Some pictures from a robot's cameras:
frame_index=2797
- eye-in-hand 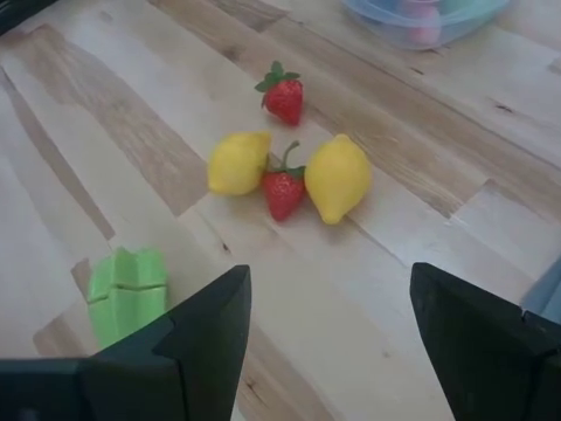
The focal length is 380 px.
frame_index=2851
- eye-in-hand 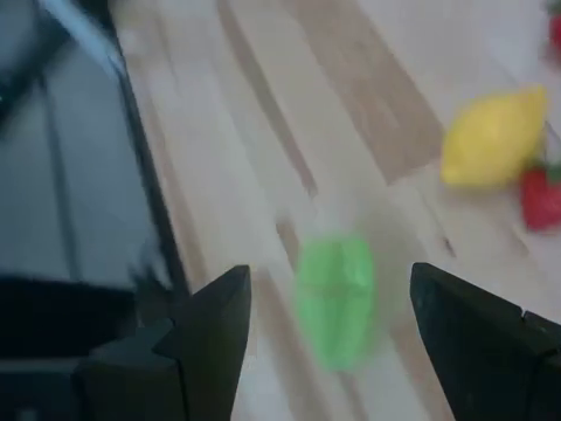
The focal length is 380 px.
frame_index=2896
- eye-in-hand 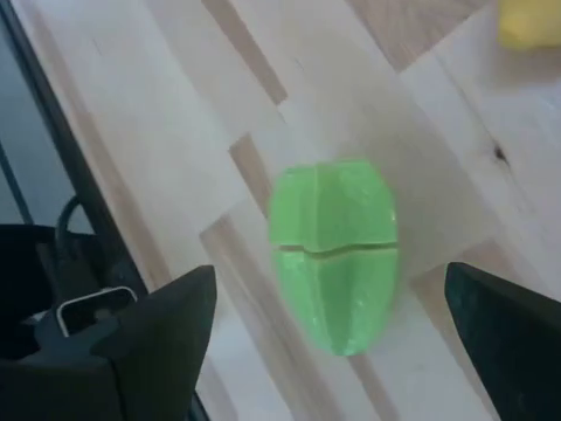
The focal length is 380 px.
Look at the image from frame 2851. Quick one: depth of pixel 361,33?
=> 27.0 centimetres.
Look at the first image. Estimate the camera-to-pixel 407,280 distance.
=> 23.7 centimetres.
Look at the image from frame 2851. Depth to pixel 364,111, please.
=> 25.9 centimetres.
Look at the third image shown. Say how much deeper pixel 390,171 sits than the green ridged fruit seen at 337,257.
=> 2.6 centimetres.
